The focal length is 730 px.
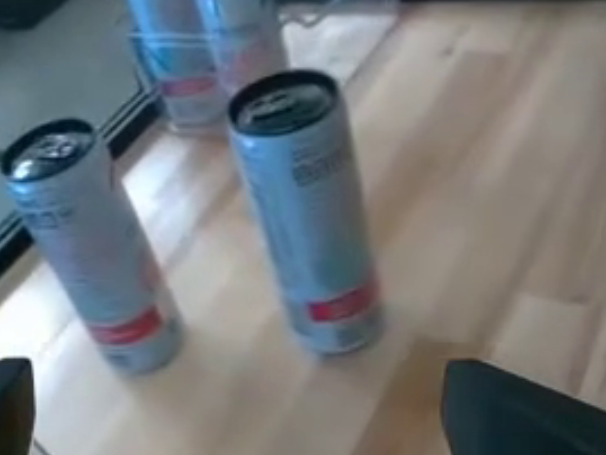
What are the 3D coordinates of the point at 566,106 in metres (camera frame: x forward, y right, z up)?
(0.567, 0.186, 0.086)

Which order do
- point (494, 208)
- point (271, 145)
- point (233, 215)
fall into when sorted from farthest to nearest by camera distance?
point (233, 215) > point (494, 208) > point (271, 145)

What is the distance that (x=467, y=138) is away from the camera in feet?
1.85

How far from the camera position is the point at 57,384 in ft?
1.48

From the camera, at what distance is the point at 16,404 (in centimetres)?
9.1

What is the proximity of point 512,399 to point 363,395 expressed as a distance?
1.046ft

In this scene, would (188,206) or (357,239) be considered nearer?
(357,239)

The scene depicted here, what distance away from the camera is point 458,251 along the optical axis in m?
0.48

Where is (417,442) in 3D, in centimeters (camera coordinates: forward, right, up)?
(37.7, 5.6, -10.9)

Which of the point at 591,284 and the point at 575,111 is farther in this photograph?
the point at 575,111

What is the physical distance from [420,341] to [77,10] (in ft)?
11.93

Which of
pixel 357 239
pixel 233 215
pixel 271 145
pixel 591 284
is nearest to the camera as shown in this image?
pixel 271 145

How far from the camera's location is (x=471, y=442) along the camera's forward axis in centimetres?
10.3

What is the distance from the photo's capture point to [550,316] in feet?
1.39

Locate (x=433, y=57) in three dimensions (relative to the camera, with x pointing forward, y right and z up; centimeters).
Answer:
(66.3, 10.8, 14.5)

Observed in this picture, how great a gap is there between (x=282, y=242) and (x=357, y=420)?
10.4cm

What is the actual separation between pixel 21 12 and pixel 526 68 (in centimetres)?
346.0

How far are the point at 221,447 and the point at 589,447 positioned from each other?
1.104 feet

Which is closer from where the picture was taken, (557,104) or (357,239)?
(357,239)

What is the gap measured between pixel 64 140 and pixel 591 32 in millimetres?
454

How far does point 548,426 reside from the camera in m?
0.09

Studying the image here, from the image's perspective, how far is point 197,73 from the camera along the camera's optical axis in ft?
1.98

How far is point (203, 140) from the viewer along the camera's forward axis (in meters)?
0.64
